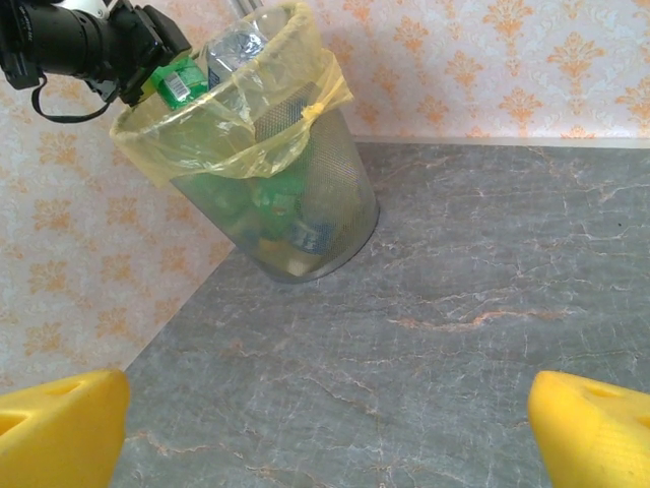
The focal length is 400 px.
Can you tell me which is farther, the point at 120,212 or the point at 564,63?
the point at 120,212

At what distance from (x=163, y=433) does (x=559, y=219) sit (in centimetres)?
53.5

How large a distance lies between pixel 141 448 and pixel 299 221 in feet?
1.121

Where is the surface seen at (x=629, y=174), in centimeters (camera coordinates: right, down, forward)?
(33.6, -7.4, 44.0)

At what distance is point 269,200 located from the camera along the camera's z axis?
0.468 metres

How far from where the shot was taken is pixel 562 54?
476 millimetres

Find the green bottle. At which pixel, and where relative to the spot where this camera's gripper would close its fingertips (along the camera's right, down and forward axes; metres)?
(165, 75), offset (-0.189, -0.224, 0.359)

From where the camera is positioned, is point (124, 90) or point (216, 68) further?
point (216, 68)

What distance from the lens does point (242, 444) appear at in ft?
1.398

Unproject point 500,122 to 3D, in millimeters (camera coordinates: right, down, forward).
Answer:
(257, -177, 593)

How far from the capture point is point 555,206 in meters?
0.455

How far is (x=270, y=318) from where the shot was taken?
1.775ft

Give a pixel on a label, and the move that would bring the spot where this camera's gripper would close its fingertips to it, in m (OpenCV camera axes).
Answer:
[180, 92], offset (-0.174, -0.208, 0.366)

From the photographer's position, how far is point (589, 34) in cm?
44.5

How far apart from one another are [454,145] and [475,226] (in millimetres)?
186

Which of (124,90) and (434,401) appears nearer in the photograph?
(434,401)

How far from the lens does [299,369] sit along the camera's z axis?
0.461 meters

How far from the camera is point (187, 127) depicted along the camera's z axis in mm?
376

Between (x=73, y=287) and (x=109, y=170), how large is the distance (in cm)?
18.8

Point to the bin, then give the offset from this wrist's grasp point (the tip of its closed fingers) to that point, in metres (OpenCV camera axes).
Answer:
(335, 203), offset (0.008, -0.082, 0.415)
